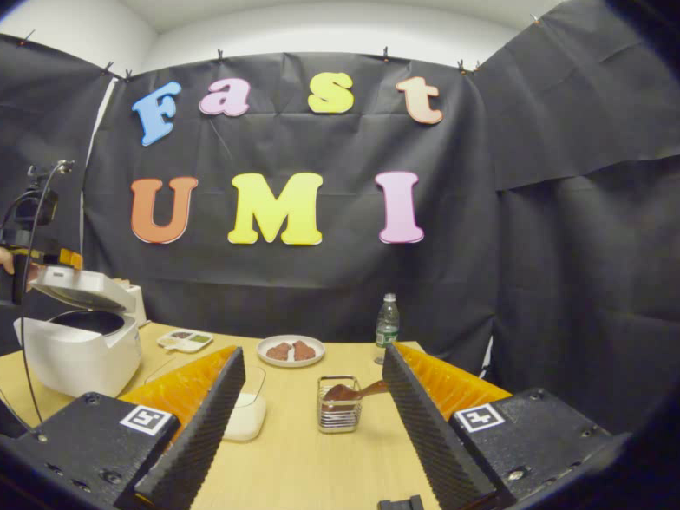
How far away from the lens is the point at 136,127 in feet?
2.91

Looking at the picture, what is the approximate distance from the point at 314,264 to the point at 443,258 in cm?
50.3

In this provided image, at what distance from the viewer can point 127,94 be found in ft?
2.77

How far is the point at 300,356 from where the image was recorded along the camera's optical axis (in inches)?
28.72

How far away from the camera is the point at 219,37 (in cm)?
110.9

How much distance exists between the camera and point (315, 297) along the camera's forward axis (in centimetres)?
100.5

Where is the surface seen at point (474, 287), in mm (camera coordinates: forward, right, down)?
(1039, 548, 154)

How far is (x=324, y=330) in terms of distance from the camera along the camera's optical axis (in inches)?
39.76

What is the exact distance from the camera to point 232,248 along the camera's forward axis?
992mm

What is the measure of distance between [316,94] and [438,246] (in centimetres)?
87.3

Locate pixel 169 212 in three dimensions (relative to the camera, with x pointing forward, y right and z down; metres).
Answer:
(0.950, -0.674, -0.189)

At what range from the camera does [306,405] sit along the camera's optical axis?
0.50m

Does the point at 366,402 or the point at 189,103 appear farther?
the point at 189,103

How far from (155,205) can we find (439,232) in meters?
1.15

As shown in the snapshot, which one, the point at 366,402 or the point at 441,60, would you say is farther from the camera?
the point at 441,60

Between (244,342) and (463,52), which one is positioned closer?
(244,342)

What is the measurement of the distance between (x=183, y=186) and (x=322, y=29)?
3.958ft
